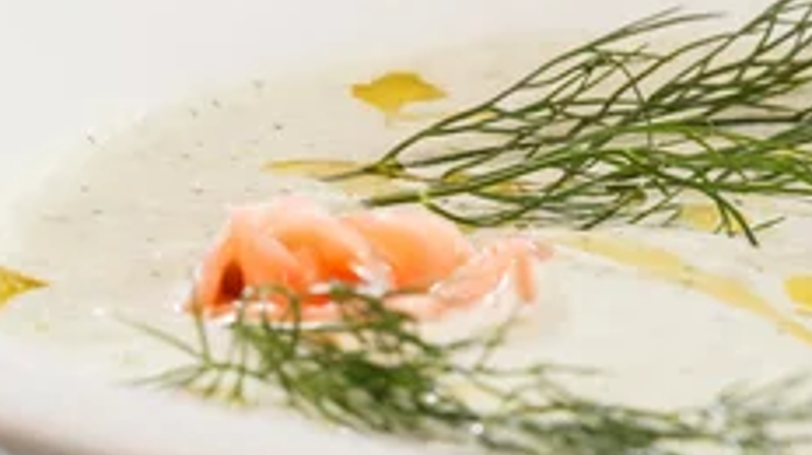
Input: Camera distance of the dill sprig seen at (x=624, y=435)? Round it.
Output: about 46 centimetres
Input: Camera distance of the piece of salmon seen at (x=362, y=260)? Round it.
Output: about 49 centimetres
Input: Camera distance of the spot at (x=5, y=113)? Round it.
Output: about 55 centimetres
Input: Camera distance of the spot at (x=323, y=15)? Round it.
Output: about 60 centimetres
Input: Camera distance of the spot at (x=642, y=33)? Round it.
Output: about 61 centimetres
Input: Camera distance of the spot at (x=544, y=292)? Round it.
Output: about 50 centimetres
